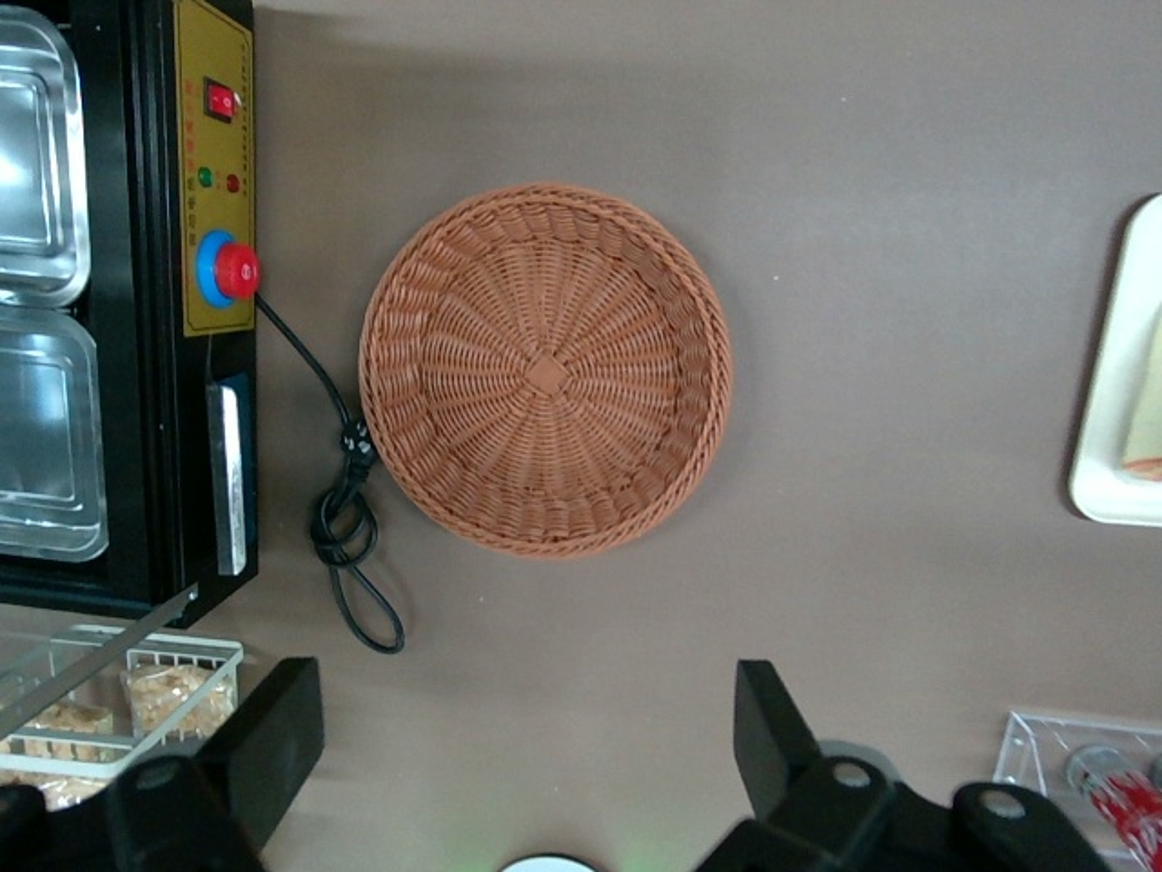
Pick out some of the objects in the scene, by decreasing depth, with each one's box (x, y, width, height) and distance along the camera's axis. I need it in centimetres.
- packaged bread: [123, 665, 113, 73], 65.8 cm
- packaged bread: [0, 699, 114, 62], 65.0 cm
- clear plastic container: [993, 712, 169, 160], 64.7 cm
- white plastic basket: [0, 625, 243, 156], 62.7 cm
- round wicker basket: [359, 183, 373, 375], 58.7 cm
- white rectangular plate: [1069, 196, 93, 329], 58.6 cm
- black toaster oven: [0, 0, 260, 625], 46.8 cm

